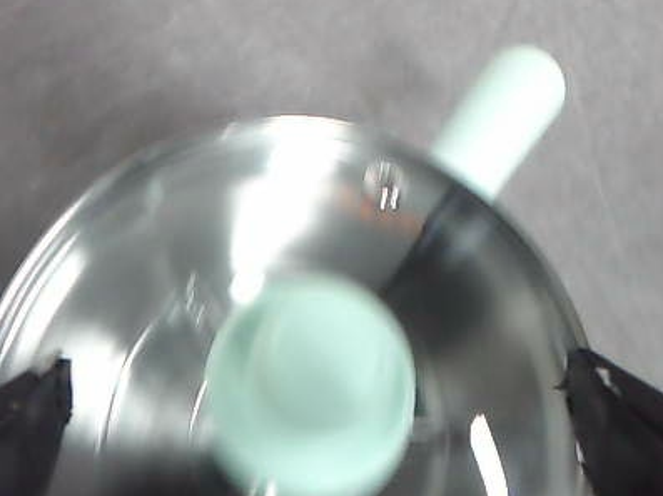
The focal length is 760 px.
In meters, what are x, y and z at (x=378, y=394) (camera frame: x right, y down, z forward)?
(0.010, 0.032, 0.169)

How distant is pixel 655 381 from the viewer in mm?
368

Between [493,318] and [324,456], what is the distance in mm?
72

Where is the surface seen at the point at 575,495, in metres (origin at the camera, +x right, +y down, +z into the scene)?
(0.062, 0.063, 0.201)

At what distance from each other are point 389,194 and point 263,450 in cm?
8.5

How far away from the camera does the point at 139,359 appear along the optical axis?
0.23 meters

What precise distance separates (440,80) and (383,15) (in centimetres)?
5.1

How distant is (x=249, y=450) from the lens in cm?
17.2

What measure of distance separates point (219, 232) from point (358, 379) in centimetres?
7.9

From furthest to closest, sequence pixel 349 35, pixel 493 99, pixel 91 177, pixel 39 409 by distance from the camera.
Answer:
pixel 349 35 → pixel 91 177 → pixel 493 99 → pixel 39 409

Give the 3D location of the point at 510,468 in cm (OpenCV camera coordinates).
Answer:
(4.8, 5.9, 21.0)

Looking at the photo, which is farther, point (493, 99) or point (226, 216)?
point (493, 99)

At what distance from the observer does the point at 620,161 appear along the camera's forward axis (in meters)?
0.41

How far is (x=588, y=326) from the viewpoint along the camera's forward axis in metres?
0.37

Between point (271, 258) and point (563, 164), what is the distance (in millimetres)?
234

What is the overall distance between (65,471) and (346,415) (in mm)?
88

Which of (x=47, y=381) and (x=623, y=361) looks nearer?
(x=47, y=381)

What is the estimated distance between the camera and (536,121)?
27.4 cm

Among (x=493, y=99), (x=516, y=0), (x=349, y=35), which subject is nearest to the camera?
(x=493, y=99)

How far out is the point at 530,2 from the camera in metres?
0.44

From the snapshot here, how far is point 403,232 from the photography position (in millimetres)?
223

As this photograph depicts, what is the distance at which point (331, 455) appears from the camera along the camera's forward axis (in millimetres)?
170

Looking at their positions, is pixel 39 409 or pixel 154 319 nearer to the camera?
pixel 39 409
